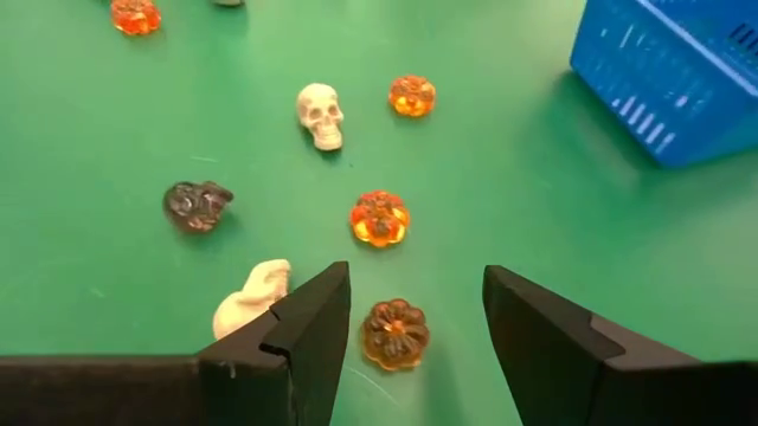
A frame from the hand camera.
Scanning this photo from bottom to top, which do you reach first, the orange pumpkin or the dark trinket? the orange pumpkin
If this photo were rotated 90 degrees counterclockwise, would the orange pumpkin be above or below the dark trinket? above
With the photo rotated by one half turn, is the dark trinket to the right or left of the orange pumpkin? right
